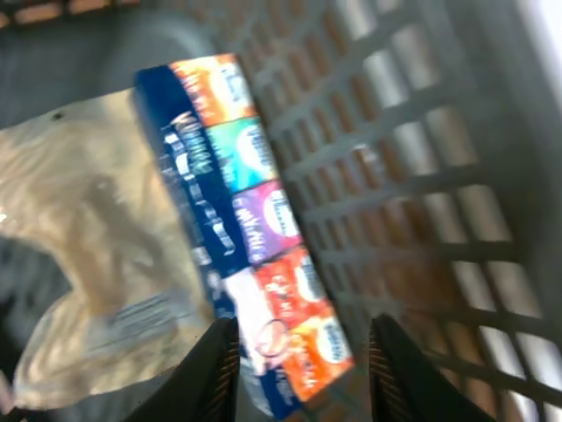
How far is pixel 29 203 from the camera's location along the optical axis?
0.27 meters

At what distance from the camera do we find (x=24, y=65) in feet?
0.96

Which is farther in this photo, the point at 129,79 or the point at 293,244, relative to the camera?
the point at 129,79

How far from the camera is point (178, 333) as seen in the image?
28.5 centimetres

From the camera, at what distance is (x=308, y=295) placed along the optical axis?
277mm

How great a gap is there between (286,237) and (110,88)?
188 millimetres

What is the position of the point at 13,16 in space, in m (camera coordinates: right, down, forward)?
(-0.189, -0.138, 0.280)

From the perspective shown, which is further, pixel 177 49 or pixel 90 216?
pixel 177 49

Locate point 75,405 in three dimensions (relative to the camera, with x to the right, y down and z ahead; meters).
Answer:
(-0.146, 0.138, 0.279)

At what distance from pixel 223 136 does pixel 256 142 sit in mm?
25

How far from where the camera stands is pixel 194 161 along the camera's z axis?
10.26 inches

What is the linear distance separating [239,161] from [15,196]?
15.5cm

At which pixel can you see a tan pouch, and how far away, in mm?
[76,235], 268 mm

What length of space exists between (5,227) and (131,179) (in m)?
0.09

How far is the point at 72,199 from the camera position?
0.900 feet

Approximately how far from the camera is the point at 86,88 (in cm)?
30.9

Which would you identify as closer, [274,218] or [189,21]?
[274,218]

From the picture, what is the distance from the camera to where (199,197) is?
0.26 metres
